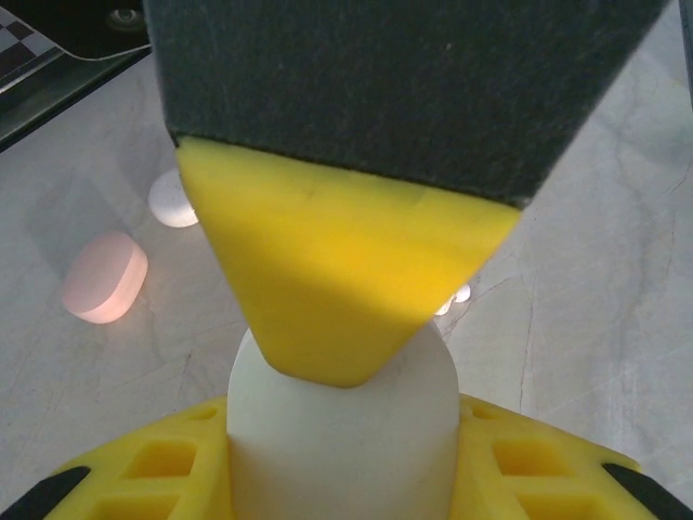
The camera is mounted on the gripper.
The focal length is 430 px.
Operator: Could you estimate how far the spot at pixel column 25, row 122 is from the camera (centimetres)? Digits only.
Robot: 38.2
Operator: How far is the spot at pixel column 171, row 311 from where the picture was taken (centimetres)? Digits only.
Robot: 27.2
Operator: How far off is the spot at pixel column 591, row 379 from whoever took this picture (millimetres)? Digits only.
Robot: 215
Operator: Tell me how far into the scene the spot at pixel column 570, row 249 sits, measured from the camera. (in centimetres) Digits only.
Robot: 25.2
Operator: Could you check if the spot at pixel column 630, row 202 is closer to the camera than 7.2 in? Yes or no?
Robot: No.
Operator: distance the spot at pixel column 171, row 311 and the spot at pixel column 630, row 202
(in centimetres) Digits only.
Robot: 29.7
